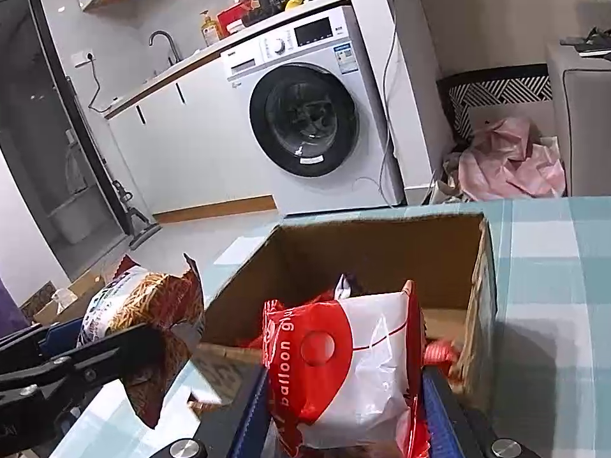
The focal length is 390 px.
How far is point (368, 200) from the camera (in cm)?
194.7
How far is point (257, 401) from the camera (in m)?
0.098
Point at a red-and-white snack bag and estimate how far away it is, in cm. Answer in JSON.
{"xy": [344, 360], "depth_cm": 11.5}
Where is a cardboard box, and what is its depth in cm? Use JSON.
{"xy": [440, 251], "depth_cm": 34.9}
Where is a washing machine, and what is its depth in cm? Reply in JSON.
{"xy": [301, 81], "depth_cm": 161.4}
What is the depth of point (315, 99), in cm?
169.5
